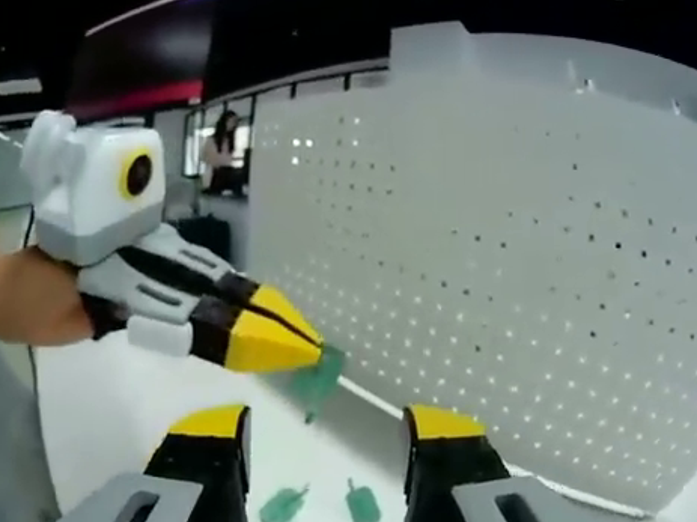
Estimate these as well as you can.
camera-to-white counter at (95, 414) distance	25.3 centimeters
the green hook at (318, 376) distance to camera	15.9 centimeters
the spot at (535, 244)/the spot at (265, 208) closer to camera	the spot at (535, 244)
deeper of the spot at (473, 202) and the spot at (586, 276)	the spot at (473, 202)
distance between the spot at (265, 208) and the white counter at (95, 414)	38.2 centimeters
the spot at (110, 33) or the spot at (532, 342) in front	the spot at (532, 342)
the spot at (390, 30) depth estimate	249.1 centimeters
